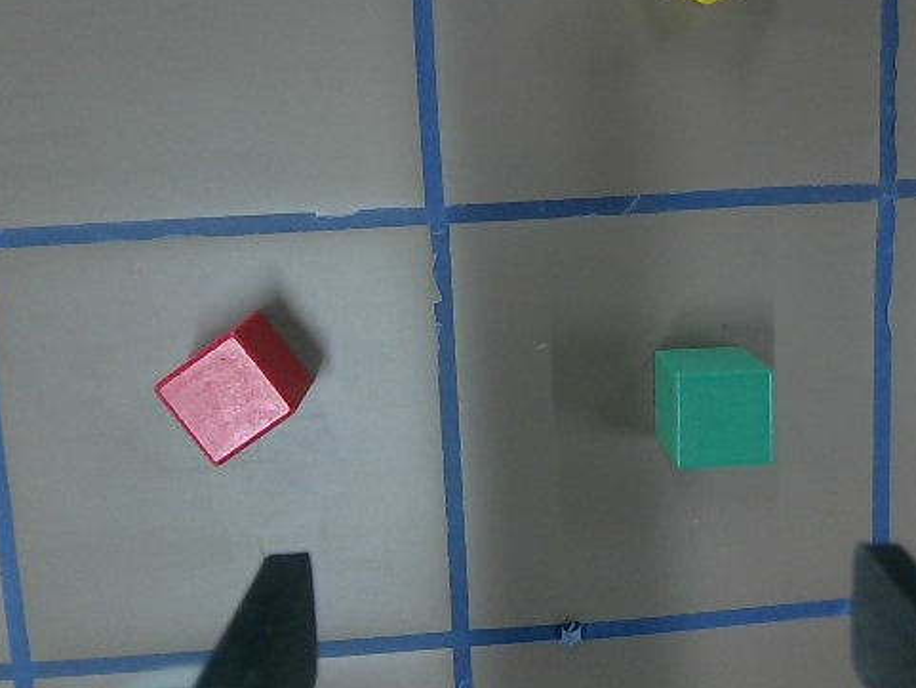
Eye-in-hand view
<question>State the lateral offset of the red block at pixel (x=246, y=382) with respect to the gripper tips. Measure in inches. Number only. Positive means right.</question>
<answer>-5.4</answer>
<question>From the wrist camera view, is the green block at pixel (x=713, y=391) on the gripper's left side? True or false?</question>
<answer>false</answer>
<question>What distance is the red block at pixel (x=246, y=382) from the camera at? Measure in inches. Number only.</question>
<answer>16.4</answer>
